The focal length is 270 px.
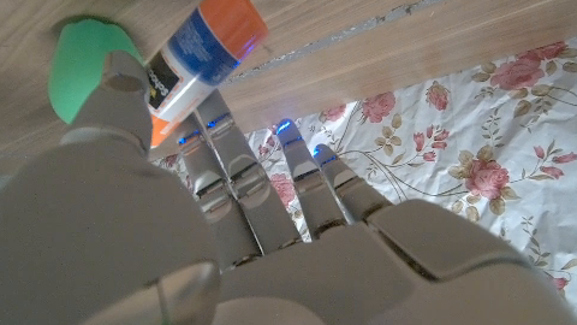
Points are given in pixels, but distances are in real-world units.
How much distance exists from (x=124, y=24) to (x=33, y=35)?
0.067m

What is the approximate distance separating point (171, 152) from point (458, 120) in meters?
0.646

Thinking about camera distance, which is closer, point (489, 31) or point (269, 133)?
point (489, 31)

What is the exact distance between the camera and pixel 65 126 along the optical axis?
0.392 meters

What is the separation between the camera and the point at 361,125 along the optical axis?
53.8cm

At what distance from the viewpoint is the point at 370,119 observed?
528mm

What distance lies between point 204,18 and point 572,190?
1.696 feet

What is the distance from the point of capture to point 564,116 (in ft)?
1.296

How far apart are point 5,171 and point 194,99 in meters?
0.751

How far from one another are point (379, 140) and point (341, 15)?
301mm

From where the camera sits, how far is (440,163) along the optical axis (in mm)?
463

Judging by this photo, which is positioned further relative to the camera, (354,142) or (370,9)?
(354,142)

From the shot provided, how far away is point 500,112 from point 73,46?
0.539 metres

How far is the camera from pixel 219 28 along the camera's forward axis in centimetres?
10.8

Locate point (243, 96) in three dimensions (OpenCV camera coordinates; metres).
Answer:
(-0.068, -0.089, 0.406)

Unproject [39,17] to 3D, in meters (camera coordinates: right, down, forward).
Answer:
(-0.175, -0.093, 0.188)

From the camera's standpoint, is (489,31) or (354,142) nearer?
(489,31)

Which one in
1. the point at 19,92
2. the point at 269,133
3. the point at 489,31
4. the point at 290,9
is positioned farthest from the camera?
the point at 269,133

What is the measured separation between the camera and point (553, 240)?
1.279 ft

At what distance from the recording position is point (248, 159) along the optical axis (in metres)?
0.128

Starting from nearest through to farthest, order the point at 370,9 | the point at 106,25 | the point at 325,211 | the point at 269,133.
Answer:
the point at 325,211 → the point at 106,25 → the point at 370,9 → the point at 269,133

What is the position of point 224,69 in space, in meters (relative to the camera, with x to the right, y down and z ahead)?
(-0.028, -0.036, 0.116)

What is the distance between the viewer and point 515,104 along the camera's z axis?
425 mm
